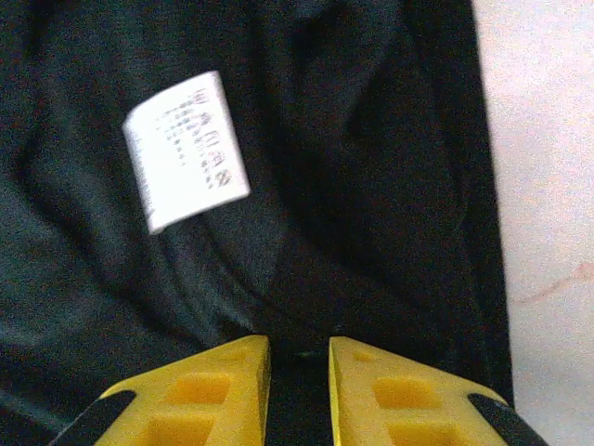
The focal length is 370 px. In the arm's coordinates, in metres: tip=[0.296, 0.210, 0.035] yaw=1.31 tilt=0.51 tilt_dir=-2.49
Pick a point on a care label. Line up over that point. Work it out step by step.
Care label: pixel (187, 150)
Going straight down, the gripper lands at: (300, 353)
Error right in the picture ≈ -0.022 m
Error up in the picture ≈ 0.052 m
Picture right, in the arm's axes = (cos(yaw), sin(yaw)) = (cos(1.31), sin(1.31)) = (0.258, 0.966)
Picture up, in the arm's axes = (-sin(yaw), cos(yaw)) = (-0.966, 0.258)
Move = error right · picture right + error up · picture up = -0.022 · (0.258, 0.966) + 0.052 · (-0.966, 0.258) = (-0.056, -0.008) m
Target = tip + move = (0.296, 0.210) + (-0.056, -0.008) = (0.240, 0.202) m
Length of the move = √((-0.056)² + (-0.008)²) = 0.057 m
Lined up before moving (within 0.02 m)? 0.057 ≥ 0.02, so no
